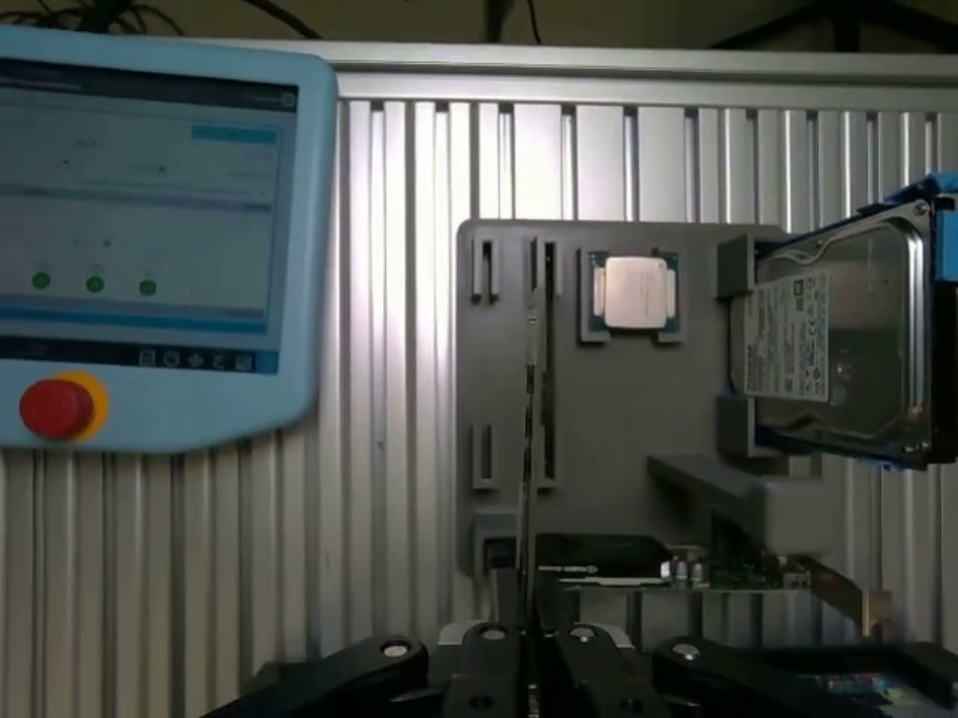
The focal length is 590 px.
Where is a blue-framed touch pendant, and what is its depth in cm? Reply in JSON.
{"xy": [135, 240], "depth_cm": 32.2}
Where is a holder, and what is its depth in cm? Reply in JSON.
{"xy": [599, 479], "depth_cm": 36.0}
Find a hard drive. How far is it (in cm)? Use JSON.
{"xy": [838, 337], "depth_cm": 25.9}
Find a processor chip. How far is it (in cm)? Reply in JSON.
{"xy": [633, 292], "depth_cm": 34.8}
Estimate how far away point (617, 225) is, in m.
0.36
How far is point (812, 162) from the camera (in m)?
0.38
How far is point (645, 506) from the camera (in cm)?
36.2
